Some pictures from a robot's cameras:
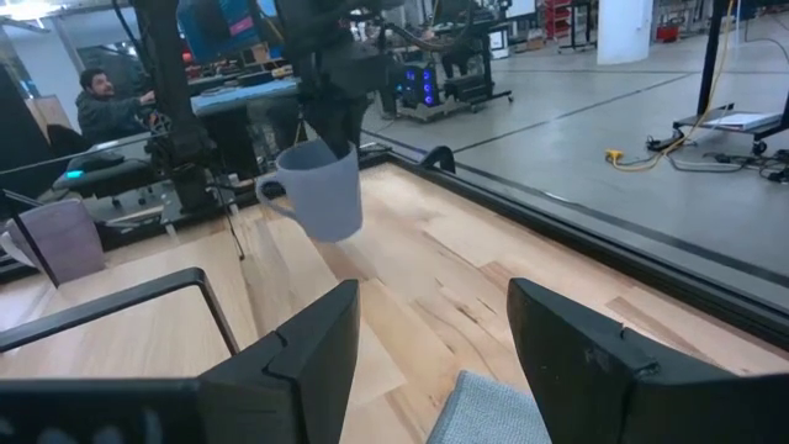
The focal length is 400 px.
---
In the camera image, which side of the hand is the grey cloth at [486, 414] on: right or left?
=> right
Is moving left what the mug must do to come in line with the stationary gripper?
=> no
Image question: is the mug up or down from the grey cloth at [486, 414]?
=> up
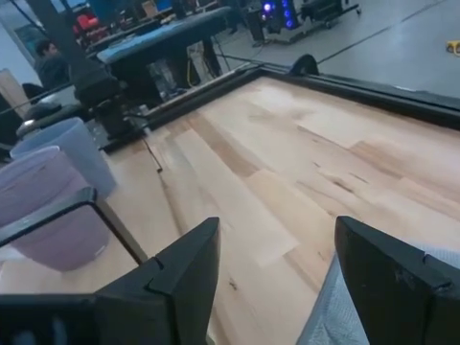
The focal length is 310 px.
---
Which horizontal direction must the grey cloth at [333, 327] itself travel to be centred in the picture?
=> left
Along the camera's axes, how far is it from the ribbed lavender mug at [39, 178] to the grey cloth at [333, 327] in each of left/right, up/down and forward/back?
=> 0.234 meters to the right, then 0.100 meters down, then 0.049 meters back
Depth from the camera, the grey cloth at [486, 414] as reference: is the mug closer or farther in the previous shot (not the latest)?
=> farther
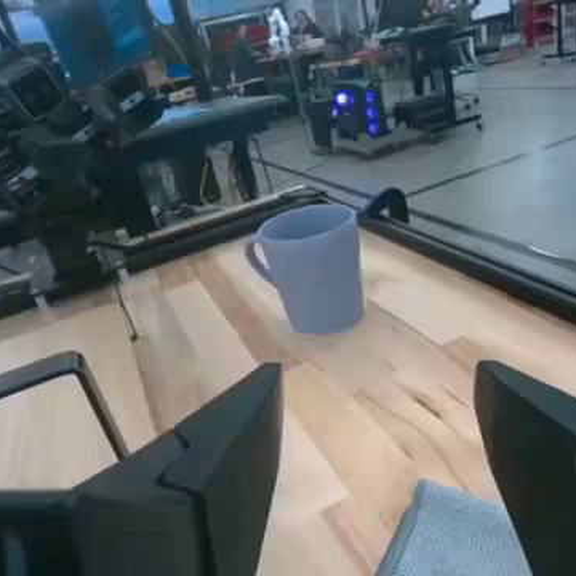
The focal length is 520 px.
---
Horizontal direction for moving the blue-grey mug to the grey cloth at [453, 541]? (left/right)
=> right
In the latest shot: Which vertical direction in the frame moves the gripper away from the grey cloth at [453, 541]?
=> up
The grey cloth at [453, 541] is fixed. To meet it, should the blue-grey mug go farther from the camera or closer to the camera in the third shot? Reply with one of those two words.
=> closer
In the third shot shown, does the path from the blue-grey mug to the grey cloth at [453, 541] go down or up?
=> down
